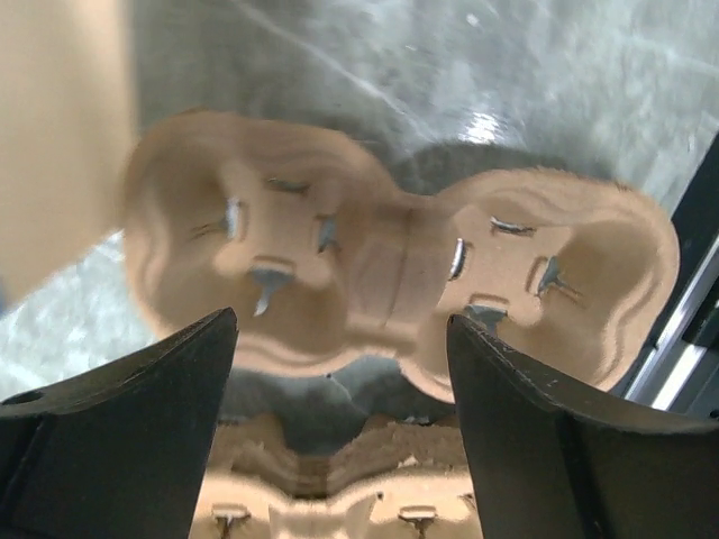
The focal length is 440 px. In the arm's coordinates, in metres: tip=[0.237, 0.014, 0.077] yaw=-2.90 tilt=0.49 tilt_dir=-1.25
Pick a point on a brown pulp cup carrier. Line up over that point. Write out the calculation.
Brown pulp cup carrier: pixel (275, 221)
Spot straight below the gripper: (347, 290)
Gap right in the image ≈ -0.037 m
Gap up in the image ≈ 0.016 m
Image right, in the arm's axes = (cos(yaw), sin(yaw)) = (cos(-2.90), sin(-2.90)) = (-0.971, -0.239)
Image up, in the arm's axes = (-sin(yaw), cos(yaw)) = (0.239, -0.971)
Move = gap right × image right + gap up × image up = -0.037 × (-0.971, -0.239) + 0.016 × (0.239, -0.971) = (0.040, -0.007) m
Target = tip + move = (0.237, 0.014) + (0.040, -0.007) = (0.277, 0.007) m
Distance to move = √(0.040² + (-0.007)²) = 0.041 m
Lined up before moving (within 0.02 m)? 0.041 ≥ 0.02, so no
